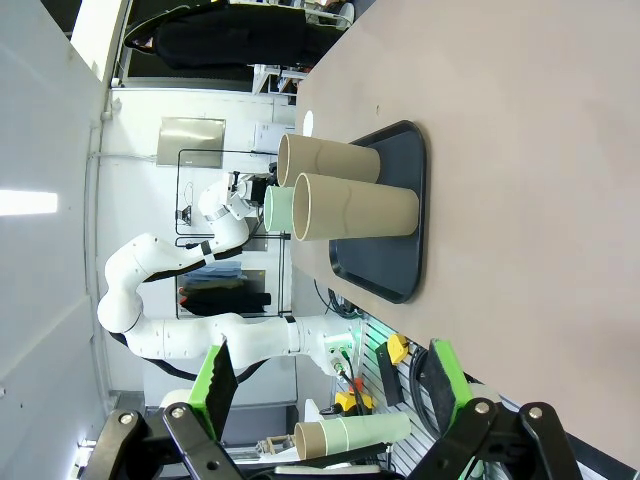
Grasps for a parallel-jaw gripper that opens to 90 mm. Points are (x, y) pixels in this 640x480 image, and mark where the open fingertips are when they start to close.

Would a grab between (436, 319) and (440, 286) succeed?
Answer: No

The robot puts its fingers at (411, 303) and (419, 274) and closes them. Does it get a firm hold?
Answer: No

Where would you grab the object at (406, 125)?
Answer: [[410, 275], [420, 303]]

